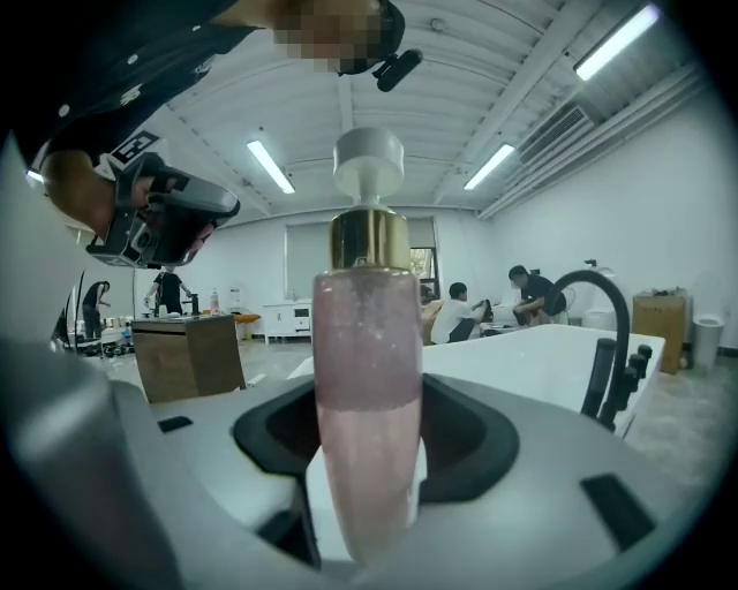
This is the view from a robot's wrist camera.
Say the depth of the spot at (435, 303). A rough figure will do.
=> 2.7 m
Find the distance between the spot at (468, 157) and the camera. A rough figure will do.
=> 2.0 m
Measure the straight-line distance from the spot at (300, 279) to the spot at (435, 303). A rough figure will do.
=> 2.8 m
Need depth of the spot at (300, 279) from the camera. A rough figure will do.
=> 3.6 m
